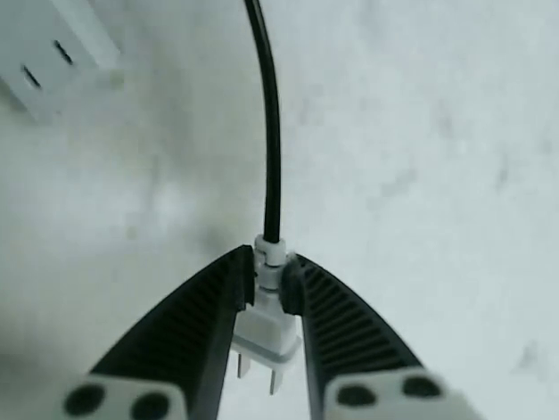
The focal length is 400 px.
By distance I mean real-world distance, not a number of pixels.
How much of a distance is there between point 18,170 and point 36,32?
52 mm

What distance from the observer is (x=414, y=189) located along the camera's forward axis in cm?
15.6

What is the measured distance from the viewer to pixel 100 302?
6.42 inches

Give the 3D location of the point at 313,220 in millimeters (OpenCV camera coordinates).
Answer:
(13, 4, 157)

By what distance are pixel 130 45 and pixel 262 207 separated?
7.2 centimetres

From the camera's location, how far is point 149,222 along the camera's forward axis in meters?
0.154

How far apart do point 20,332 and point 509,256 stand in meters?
0.202

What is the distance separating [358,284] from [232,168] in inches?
2.78

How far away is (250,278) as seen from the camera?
12.7cm

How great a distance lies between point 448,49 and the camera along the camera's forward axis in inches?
5.54

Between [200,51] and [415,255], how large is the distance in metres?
0.113

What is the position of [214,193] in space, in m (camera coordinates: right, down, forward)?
(-0.024, -0.006, 0.152)

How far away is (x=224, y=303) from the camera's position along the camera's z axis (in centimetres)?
10.6

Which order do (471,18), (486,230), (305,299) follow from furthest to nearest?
(486,230) → (471,18) → (305,299)

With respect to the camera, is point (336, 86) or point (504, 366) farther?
point (504, 366)

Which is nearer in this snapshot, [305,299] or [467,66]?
[305,299]

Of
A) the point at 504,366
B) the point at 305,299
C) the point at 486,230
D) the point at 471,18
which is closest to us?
the point at 305,299

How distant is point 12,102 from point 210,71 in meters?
0.068

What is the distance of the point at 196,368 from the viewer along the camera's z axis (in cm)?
8.4

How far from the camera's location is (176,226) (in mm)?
155

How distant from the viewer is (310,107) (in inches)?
5.66

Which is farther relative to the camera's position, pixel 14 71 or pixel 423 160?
pixel 423 160

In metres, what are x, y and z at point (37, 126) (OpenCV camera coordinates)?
(-0.084, -0.029, 0.140)
